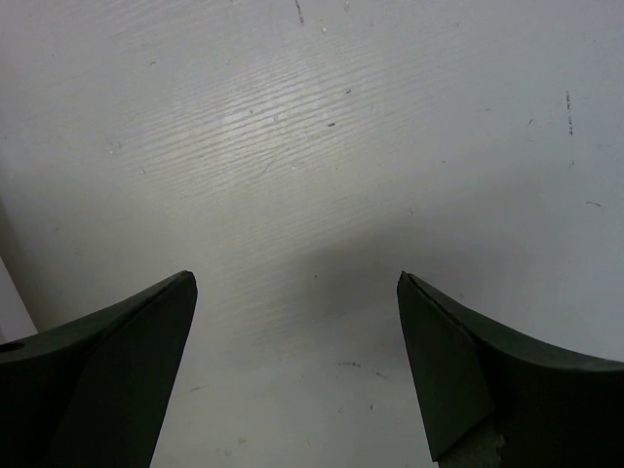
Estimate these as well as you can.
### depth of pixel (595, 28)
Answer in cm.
21.8cm

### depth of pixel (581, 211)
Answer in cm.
23.6cm

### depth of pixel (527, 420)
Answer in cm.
6.3cm

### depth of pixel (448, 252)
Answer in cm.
24.7cm

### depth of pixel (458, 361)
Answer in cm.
9.1cm

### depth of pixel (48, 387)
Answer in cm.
6.7cm

